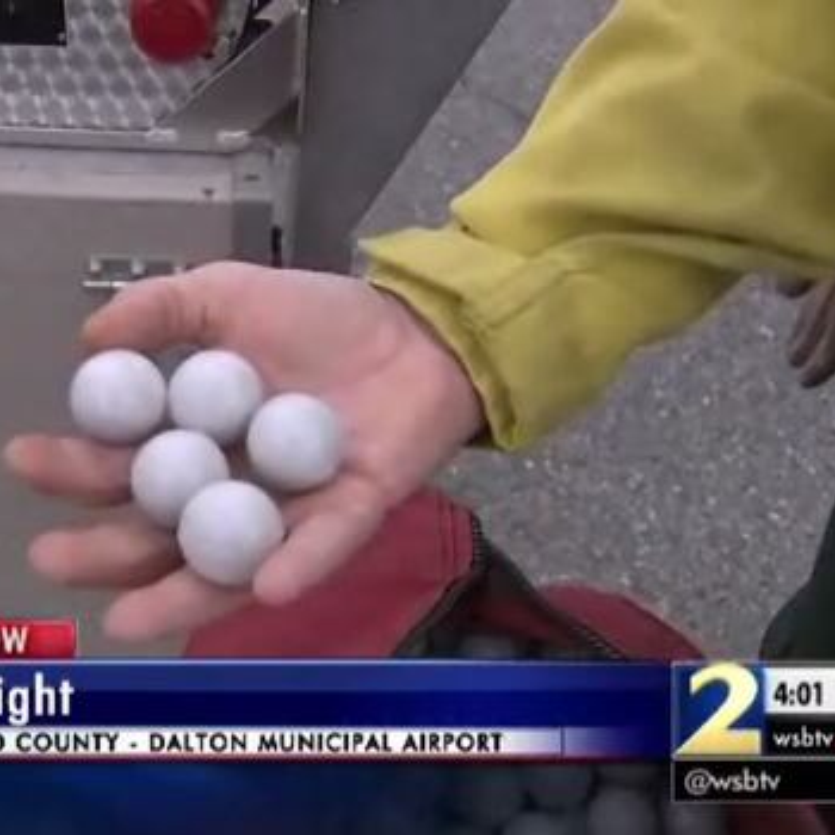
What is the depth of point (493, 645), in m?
0.821
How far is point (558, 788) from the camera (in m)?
0.757
